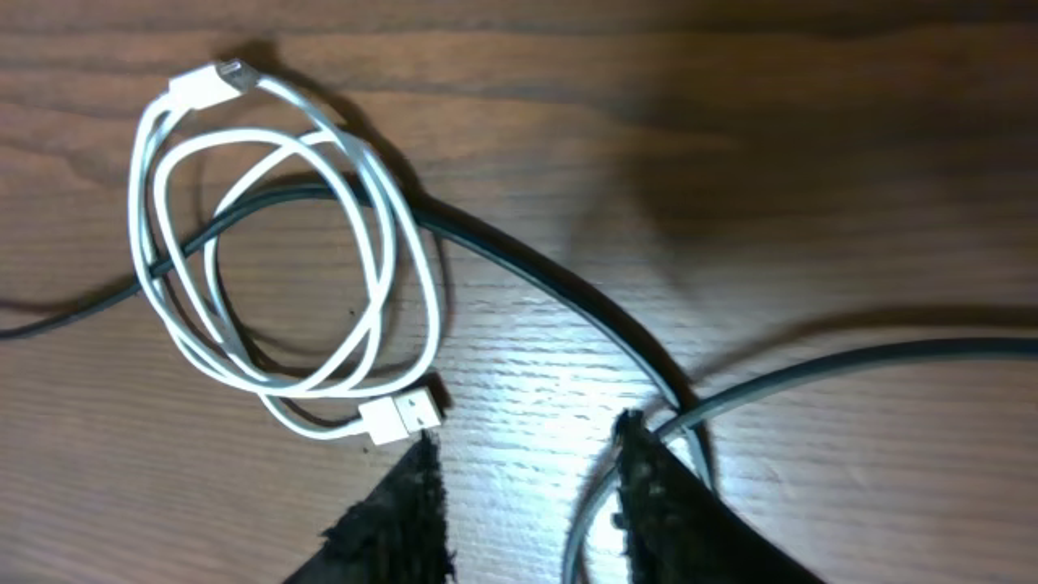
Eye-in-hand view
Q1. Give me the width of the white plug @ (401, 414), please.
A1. 1.3 centimeters

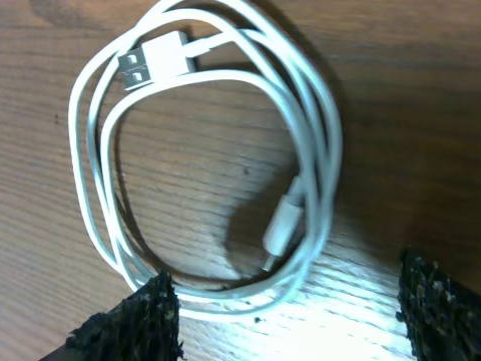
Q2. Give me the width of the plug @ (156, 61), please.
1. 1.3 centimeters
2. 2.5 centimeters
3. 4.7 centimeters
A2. 1

